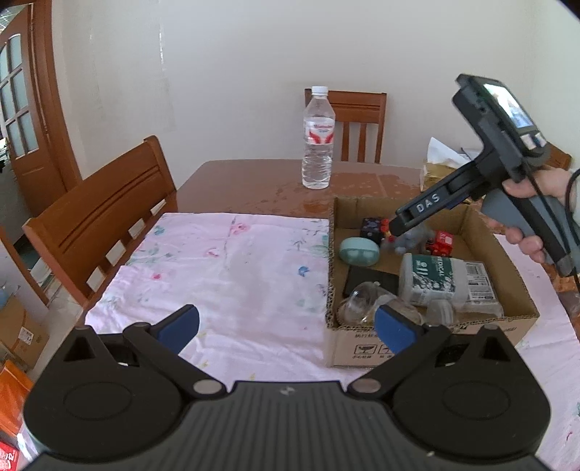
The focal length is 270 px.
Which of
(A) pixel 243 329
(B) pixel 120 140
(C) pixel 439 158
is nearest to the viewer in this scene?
(A) pixel 243 329

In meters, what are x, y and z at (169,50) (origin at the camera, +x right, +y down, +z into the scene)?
(-0.606, -0.993, 1.026)

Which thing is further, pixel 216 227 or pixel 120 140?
pixel 120 140

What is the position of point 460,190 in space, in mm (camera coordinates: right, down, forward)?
(136, -42, 177)

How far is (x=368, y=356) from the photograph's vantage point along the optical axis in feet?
0.791

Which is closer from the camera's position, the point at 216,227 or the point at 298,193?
the point at 216,227

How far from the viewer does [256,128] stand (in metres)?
1.278

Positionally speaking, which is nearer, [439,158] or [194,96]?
[439,158]

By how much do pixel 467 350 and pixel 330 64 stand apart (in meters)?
1.314

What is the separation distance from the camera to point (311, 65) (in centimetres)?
105.5

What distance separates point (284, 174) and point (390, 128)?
867 millimetres

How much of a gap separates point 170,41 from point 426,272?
1.490m

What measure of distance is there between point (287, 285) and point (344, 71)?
3.741ft

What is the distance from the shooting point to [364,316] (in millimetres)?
237

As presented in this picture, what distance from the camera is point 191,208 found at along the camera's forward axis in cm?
53.4

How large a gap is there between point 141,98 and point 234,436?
64.40 inches

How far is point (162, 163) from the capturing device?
583mm

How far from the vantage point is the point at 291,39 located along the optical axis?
98.5cm

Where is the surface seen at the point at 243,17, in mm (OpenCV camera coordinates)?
(-206, -1062, 923)

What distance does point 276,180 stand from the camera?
2.013 ft

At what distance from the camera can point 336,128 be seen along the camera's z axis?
119.5cm

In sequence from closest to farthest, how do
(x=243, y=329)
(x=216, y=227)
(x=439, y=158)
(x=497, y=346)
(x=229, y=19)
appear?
(x=497, y=346) < (x=243, y=329) < (x=216, y=227) < (x=439, y=158) < (x=229, y=19)

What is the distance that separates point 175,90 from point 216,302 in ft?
4.282
